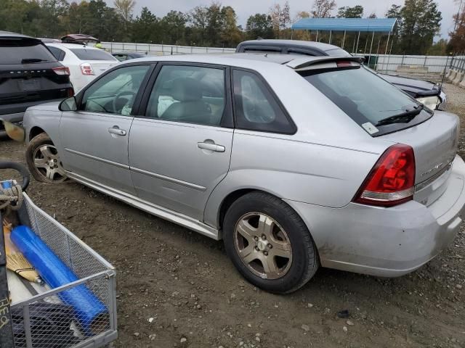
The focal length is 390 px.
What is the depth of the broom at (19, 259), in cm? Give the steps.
Endpoints: (4, 220), (39, 283)
Physical span ≈ 44.3 cm
Apparent span = √((39 - 4)² + (283 - 220)²) = 72 px
Depth = focal length · physical span / apparent span = 390 · 44.3 / 72 = 240.0 cm
